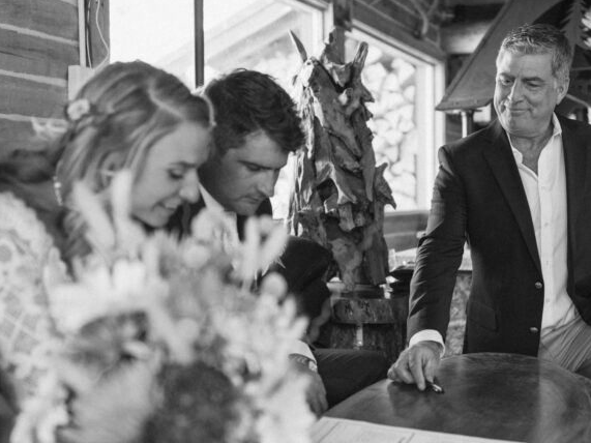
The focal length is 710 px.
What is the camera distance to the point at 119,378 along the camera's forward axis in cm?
77

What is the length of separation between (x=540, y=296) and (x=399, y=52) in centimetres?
436

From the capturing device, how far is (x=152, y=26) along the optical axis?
3.50m

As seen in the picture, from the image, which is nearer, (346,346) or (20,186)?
(20,186)

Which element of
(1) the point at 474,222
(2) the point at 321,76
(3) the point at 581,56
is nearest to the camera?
(1) the point at 474,222

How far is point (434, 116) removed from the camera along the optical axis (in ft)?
22.7

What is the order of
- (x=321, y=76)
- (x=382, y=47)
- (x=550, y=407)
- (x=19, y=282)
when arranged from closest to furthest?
1. (x=19, y=282)
2. (x=550, y=407)
3. (x=321, y=76)
4. (x=382, y=47)

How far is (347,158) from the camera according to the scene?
296 cm

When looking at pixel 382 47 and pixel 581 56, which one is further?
pixel 382 47

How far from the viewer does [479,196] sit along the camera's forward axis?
2.45 meters

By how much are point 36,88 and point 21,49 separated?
0.14 metres

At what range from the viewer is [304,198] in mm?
2984

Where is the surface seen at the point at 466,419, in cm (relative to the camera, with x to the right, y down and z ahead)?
(34, 39, 135)

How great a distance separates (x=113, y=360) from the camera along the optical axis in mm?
787

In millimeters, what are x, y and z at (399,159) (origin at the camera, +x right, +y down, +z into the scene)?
(1000, -593, 6746)

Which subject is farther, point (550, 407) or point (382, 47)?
point (382, 47)

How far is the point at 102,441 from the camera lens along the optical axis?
767 mm

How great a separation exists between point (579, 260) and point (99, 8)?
205 centimetres

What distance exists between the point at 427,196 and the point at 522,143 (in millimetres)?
4405

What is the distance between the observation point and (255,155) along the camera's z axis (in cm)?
193

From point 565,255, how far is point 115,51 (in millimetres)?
2059

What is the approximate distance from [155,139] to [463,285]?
2904mm

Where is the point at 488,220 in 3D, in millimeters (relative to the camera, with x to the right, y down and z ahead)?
(681, -2, 2440)
